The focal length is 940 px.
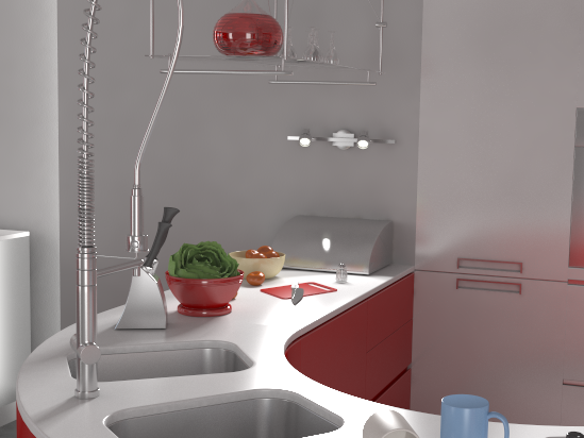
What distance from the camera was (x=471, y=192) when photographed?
3.60 meters

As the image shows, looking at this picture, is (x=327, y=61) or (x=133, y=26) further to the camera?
(x=133, y=26)

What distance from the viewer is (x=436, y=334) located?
371 centimetres

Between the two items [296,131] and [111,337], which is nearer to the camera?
[111,337]

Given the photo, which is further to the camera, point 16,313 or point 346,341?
point 16,313

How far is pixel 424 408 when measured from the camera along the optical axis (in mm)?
3755

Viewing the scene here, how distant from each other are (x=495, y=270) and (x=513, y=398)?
50 centimetres

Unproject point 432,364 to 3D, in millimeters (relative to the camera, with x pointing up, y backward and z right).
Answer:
(-579, -3726, 559)

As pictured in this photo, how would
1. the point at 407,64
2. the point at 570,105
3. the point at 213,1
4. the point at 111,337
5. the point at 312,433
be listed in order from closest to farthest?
the point at 312,433
the point at 111,337
the point at 570,105
the point at 407,64
the point at 213,1

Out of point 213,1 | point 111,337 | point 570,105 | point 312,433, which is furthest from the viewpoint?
point 213,1

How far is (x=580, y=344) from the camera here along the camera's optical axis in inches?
138

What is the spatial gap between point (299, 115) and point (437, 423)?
2196mm

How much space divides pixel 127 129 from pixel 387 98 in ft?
3.88

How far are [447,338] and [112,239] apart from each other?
5.08 feet

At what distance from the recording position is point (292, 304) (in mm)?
2937

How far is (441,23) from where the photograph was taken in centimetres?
358

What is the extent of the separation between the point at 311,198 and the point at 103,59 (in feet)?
3.66

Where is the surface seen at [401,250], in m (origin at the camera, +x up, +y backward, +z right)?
(-0.12, -3.73, 0.44)

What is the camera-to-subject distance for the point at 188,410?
197cm

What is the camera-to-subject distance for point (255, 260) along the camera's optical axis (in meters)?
3.30

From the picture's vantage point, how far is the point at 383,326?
11.0ft

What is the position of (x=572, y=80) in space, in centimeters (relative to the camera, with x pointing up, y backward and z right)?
(51, -341, 104)

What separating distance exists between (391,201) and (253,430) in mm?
1823
